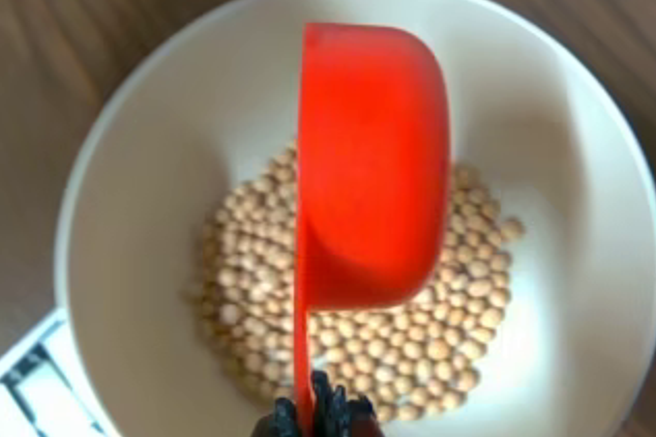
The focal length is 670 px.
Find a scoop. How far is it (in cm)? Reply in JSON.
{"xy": [373, 112], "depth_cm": 10.7}
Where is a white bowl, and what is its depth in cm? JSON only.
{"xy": [199, 117], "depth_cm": 23.5}
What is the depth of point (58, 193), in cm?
31.3
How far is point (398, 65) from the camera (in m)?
0.11
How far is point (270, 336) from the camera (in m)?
0.24
